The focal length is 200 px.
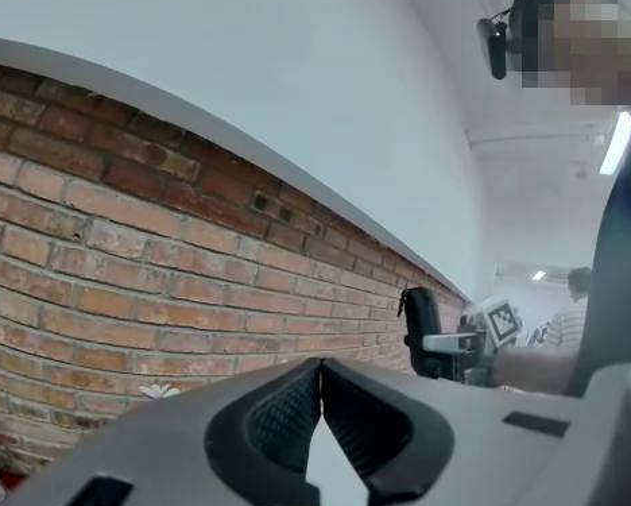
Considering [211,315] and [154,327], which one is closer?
[154,327]

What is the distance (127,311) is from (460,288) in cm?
195.5

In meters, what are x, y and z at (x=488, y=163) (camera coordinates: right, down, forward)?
(2.142, -1.122, 1.982)

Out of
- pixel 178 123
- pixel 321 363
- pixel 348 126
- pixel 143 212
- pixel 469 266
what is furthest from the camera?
pixel 469 266

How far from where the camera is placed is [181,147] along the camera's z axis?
13.80 inches

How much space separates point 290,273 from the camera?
555 mm

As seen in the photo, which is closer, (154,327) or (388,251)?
(154,327)

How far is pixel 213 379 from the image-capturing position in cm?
41.8

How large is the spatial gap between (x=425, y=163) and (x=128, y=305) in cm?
109.1

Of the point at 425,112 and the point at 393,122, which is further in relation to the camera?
the point at 425,112

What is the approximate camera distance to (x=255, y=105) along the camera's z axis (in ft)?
1.003

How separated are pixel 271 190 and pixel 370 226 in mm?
307

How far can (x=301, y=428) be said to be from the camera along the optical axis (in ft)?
0.261

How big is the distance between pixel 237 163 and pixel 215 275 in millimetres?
262

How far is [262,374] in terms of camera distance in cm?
8.6

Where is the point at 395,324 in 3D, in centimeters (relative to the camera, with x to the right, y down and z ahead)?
(43.1, 38.1, 101.4)

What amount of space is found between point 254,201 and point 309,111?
0.238 m

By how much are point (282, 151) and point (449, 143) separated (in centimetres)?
128.2

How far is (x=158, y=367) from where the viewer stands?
0.336 m

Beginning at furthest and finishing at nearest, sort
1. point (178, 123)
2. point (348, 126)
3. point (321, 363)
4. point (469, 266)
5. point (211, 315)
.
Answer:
point (469, 266) → point (348, 126) → point (211, 315) → point (178, 123) → point (321, 363)

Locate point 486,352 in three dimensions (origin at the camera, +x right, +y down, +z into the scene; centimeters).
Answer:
(28.5, 16.3, 25.9)

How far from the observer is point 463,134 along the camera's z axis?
4.605 ft

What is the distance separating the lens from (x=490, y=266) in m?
2.459
